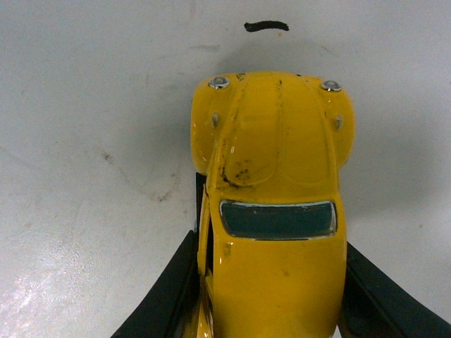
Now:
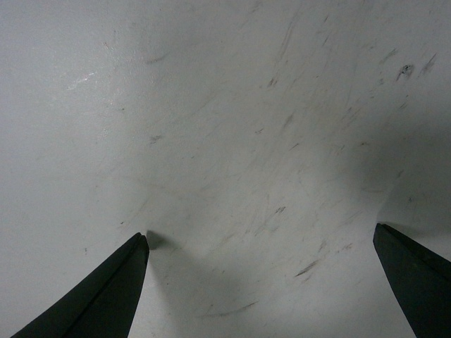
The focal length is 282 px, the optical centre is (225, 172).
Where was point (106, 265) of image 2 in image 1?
on the gripper
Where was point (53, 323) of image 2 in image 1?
on the gripper
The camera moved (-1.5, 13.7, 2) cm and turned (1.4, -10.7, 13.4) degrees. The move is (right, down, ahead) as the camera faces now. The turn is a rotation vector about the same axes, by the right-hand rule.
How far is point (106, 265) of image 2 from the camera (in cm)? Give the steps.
In image 1: it moves with the camera, so can't triangulate
Estimated depth: about 7.8 cm
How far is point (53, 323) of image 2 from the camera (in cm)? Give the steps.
In image 1: it moves with the camera, so can't triangulate
Estimated depth: about 5.9 cm
